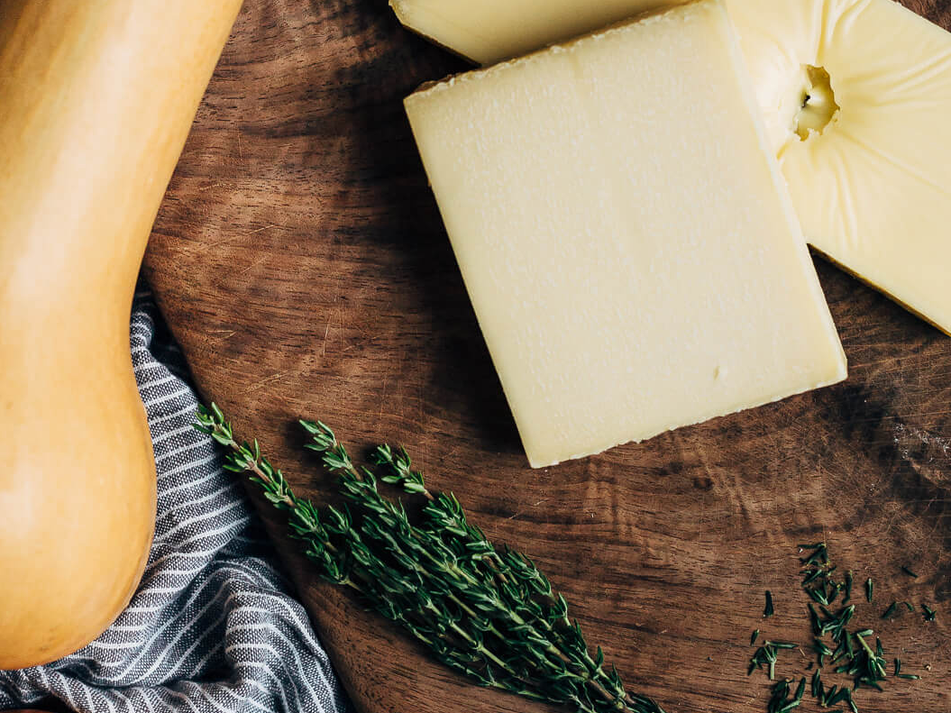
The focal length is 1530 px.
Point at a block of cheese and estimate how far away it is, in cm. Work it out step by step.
Position in the image: (626, 233)
Edge pixels: (545, 50), (708, 416)
Apparent span = √((708 - 545)² + (416 - 50)²) = 401 px
Real span ≈ 10.5 cm
Distance from the camera = focal length · real span / apparent span = 1530 · 10.5 / 401 = 40.1 cm
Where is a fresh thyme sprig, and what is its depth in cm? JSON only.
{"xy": [439, 576], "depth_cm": 41.7}
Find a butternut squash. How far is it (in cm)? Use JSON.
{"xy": [20, 243], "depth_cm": 36.1}
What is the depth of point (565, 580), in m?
0.43
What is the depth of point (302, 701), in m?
0.43
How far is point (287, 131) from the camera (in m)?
0.42
